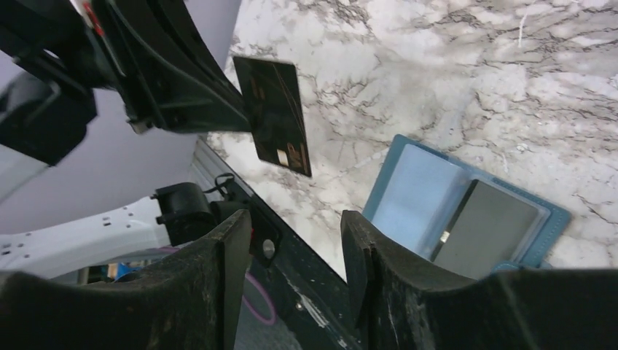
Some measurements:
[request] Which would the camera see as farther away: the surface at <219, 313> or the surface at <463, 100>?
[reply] My answer is the surface at <463, 100>.
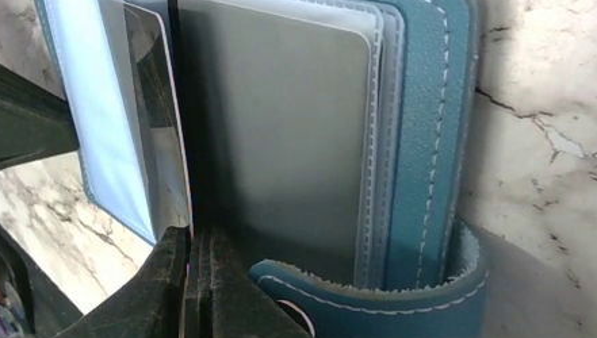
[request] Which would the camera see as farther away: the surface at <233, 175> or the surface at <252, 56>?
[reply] My answer is the surface at <233, 175>.
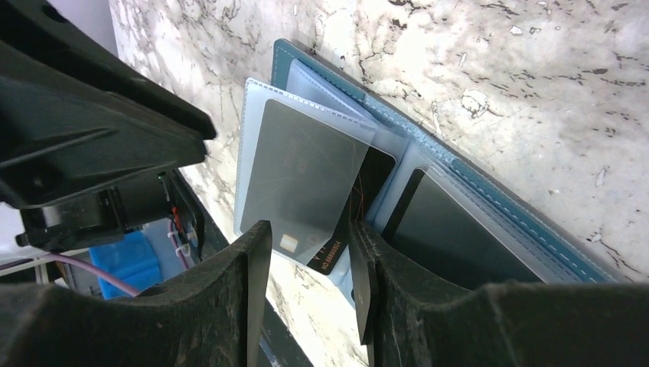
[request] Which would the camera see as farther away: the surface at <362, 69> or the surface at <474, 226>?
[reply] My answer is the surface at <362, 69>.
